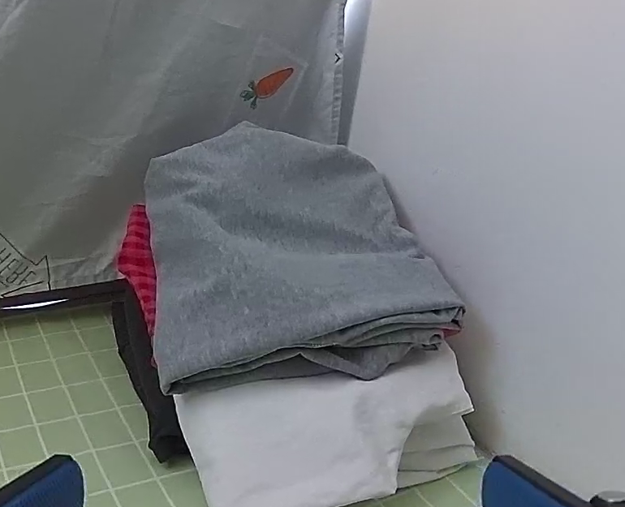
Checking: how far is point (392, 216) from my camera right now? A rough figure will do.
Answer: 0.57 meters
The white garment located at (308, 442) is how far from the grey garment located at (284, 255)? A rough figure will do.
Answer: 0.15 meters
Tell me whether the white garment located at (308, 442) is closer to the camera than the grey garment located at (284, 255). (Y/N)
Answer: Y
Which of point (95, 277) and point (491, 127) is at the greater distance from the camera?
Answer: point (95, 277)
Which object has the greater depth, point (581, 250) or point (475, 246)?
Answer: point (475, 246)
How far back from the lens is point (313, 492)? A rough figure will do.
Answer: 0.40 meters
From where this photo was taken, how far away is point (532, 161)? A rough figure will do.
Answer: 0.48 meters
